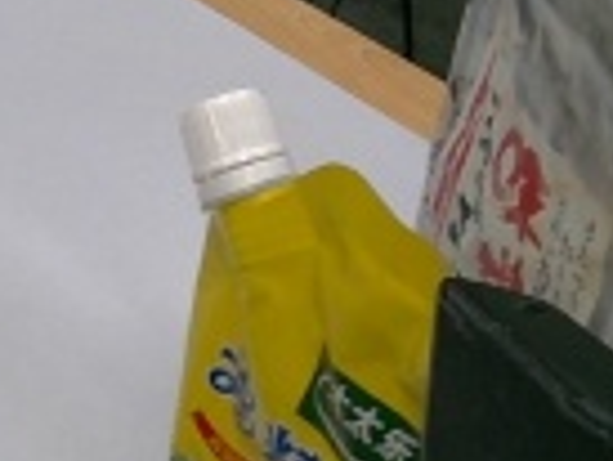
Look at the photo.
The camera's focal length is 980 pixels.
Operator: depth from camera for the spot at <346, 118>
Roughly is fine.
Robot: 21 inches
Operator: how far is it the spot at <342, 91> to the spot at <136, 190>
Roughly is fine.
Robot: 6 inches
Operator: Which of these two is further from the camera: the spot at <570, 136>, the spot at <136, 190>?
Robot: the spot at <136, 190>
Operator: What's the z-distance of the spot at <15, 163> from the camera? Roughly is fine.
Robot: 18 inches
